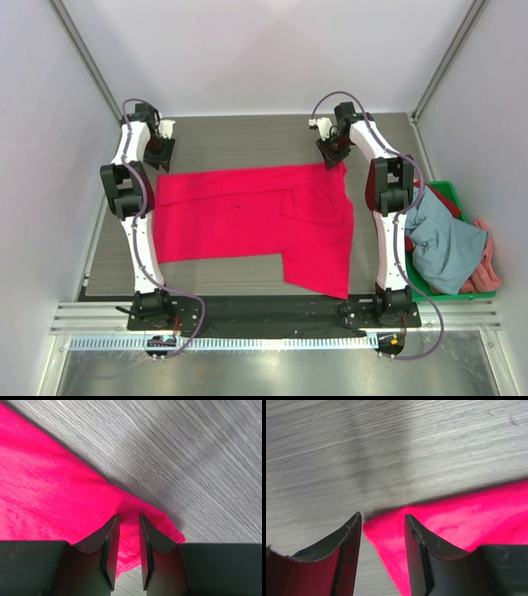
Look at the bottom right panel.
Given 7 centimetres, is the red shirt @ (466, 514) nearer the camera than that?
no
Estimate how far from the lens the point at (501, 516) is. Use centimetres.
16.9
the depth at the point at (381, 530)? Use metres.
0.172
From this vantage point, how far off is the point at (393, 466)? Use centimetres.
14.5
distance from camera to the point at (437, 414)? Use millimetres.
124
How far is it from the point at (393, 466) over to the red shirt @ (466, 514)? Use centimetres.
7.5
